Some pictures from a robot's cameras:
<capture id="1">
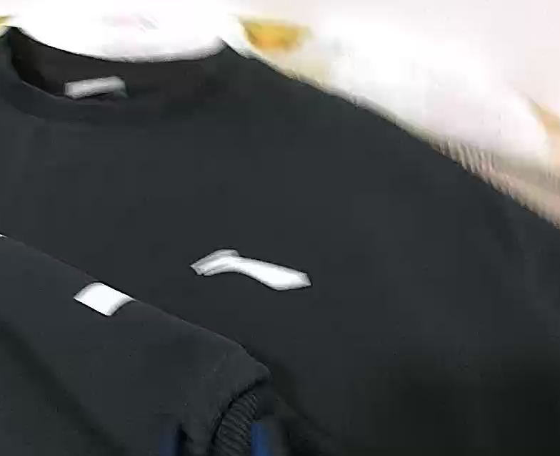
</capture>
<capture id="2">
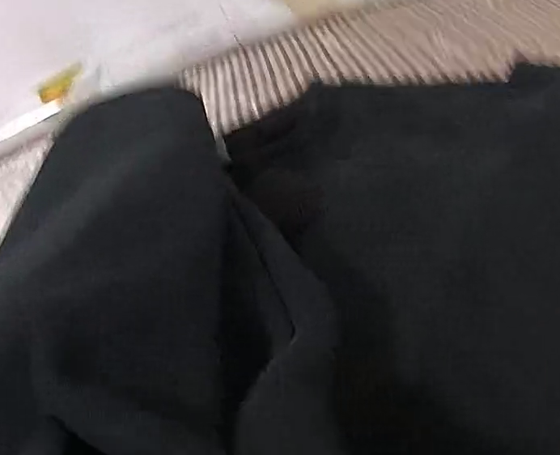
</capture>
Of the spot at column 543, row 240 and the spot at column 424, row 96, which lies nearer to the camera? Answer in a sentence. The spot at column 543, row 240 sits closer.
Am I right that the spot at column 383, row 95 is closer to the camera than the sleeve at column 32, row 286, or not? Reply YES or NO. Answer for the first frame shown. NO
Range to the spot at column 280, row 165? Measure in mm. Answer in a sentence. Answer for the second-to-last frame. It's 222 millimetres away.
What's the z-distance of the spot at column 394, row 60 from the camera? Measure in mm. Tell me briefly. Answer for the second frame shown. Approximately 350 millimetres.
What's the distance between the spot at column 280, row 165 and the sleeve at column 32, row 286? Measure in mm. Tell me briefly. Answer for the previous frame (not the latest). Somewhere around 133 millimetres.
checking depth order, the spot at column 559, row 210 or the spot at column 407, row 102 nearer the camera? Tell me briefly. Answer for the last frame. The spot at column 559, row 210, it seems.
